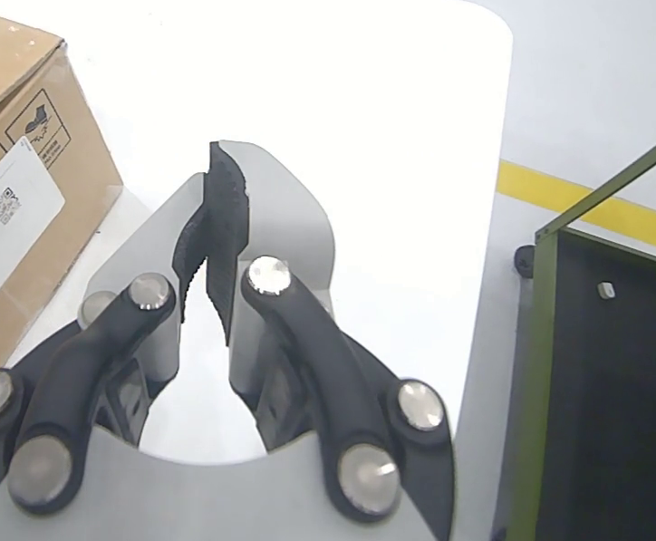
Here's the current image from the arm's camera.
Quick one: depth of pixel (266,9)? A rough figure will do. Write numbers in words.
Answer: Forty-three centimetres
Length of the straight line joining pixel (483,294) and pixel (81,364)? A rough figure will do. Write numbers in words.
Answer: One hundred five centimetres
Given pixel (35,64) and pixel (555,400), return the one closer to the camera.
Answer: Pixel (35,64)
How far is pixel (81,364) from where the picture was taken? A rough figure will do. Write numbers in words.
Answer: Seven centimetres
